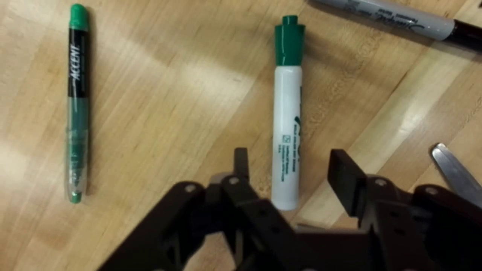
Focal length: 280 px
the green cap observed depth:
16.4 centimeters
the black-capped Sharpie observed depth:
16.4 centimeters
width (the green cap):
1.7 centimeters
